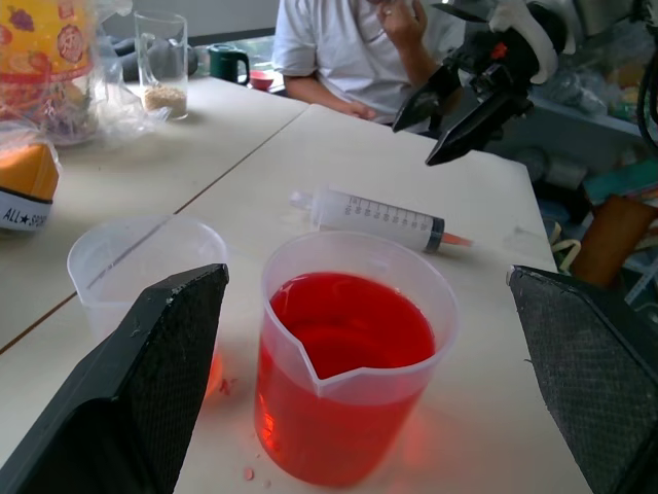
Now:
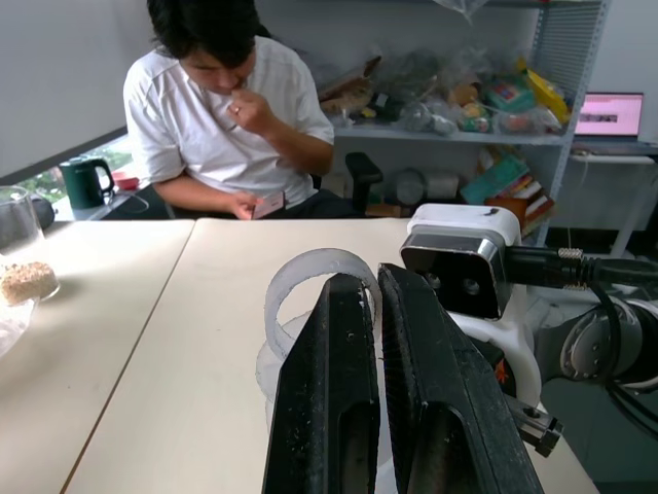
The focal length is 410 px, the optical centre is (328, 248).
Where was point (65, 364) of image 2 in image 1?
[176, 161]
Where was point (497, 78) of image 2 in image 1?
out of view
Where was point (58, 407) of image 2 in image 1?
[164, 183]
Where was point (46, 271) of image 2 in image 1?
[181, 96]
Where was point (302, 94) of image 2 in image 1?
[450, 23]
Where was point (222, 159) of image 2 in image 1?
[352, 69]
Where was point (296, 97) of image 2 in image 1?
[443, 24]
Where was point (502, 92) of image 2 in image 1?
out of view
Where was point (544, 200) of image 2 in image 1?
out of view
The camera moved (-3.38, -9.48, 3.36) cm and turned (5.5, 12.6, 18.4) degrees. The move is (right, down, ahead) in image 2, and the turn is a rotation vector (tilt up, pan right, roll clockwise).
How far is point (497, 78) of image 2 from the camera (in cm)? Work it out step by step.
Match in image 1: out of view, so can't triangulate
Estimated depth ≈ 157.1 cm
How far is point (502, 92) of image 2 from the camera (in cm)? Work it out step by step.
Match in image 1: out of view, so can't triangulate
Estimated depth ≈ 151.9 cm
